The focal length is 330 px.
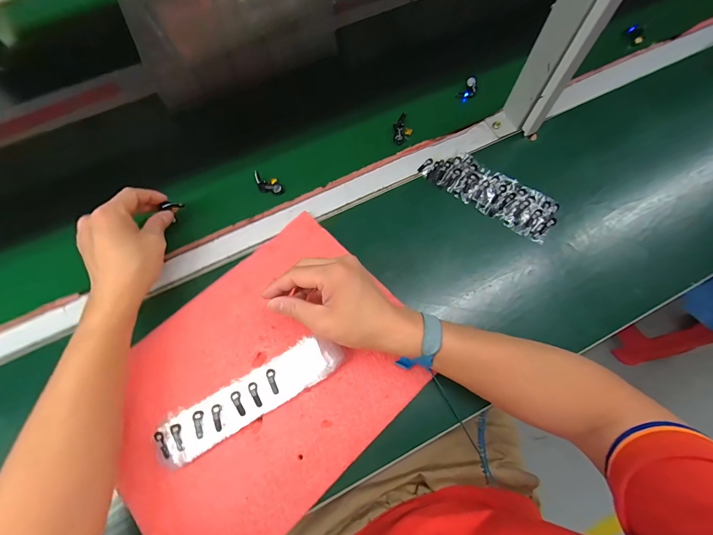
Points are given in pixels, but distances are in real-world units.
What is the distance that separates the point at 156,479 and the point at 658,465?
1.461 ft

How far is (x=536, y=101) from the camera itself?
447mm

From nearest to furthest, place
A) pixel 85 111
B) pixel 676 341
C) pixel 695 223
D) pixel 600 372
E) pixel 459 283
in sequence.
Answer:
1. pixel 600 372
2. pixel 459 283
3. pixel 695 223
4. pixel 85 111
5. pixel 676 341

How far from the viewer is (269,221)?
1.482 ft

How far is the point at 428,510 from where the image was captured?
0.410 m

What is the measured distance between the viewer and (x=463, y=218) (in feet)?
1.471

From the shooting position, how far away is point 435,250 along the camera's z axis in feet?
1.444

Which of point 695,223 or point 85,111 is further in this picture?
point 85,111

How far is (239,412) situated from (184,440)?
5.7 cm

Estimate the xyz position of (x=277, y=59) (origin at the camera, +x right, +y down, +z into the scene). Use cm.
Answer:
(-13.1, -34.5, 53.9)

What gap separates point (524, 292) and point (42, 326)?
60.1cm

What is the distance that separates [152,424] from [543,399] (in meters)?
0.402

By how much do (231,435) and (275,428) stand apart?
0.149 feet

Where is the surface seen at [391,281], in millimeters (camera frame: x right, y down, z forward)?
(46, 18, 425)

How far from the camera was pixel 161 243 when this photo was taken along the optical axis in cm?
38.5

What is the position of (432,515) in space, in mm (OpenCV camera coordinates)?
(93, 302, 397)

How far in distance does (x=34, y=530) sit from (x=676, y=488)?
1.517 ft

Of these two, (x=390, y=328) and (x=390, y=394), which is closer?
(x=390, y=328)

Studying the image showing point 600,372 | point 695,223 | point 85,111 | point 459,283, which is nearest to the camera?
point 600,372

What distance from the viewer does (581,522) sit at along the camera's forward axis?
459 mm

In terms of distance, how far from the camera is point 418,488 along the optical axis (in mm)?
474

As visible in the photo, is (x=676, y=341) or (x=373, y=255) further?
(x=676, y=341)

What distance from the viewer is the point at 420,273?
43.0 centimetres
